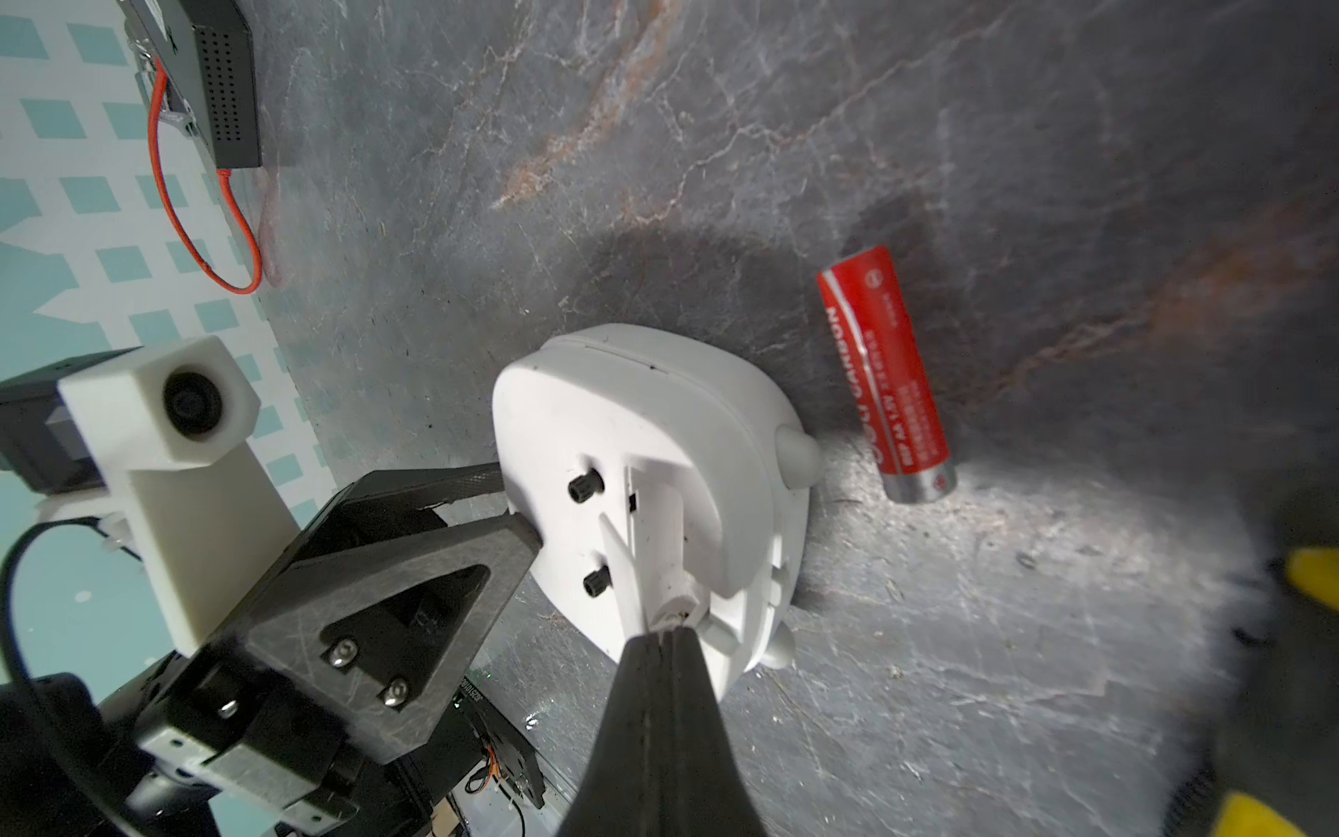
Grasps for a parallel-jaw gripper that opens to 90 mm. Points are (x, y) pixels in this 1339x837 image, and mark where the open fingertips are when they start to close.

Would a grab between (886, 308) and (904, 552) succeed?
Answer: No

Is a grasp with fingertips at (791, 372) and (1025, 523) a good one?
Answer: Yes

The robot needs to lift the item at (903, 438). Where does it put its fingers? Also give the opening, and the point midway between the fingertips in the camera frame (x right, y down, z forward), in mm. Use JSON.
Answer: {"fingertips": [[817, 388], [998, 347]], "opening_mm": 36, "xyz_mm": [49, -7, 97]}

